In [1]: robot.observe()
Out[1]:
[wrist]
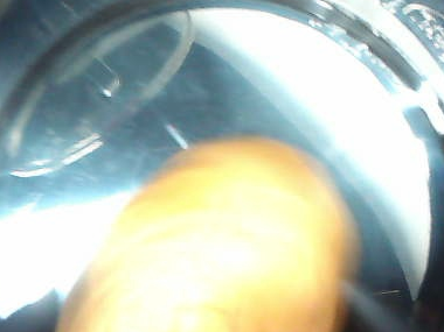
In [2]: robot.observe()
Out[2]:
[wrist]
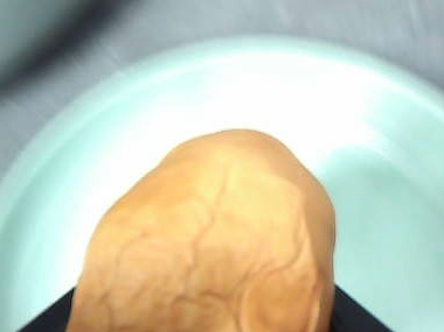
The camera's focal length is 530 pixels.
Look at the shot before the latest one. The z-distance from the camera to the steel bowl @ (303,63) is 150 millimeters.
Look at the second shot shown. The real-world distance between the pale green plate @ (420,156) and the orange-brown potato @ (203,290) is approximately 134 millimeters.
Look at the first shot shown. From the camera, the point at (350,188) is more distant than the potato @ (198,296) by 73 millimeters.
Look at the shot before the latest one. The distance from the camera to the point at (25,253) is 150 millimeters.
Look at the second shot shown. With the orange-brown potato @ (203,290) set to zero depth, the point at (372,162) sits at 118 millimeters.
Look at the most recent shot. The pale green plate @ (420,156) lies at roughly 191 millimeters from the camera.
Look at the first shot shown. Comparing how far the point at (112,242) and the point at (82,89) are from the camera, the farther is the point at (82,89).
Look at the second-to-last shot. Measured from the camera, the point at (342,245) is 100 millimeters away.
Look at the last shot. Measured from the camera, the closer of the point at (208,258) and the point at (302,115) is the point at (208,258).
